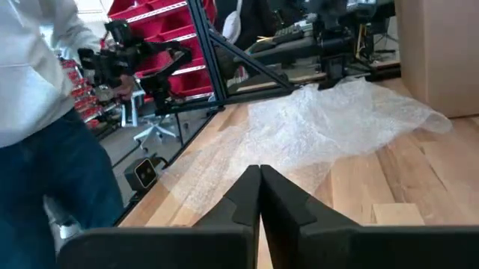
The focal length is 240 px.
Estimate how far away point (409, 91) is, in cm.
53.8
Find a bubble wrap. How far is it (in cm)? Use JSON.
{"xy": [311, 127], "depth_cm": 49.8}
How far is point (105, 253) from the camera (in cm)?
3.5
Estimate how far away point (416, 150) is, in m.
0.35
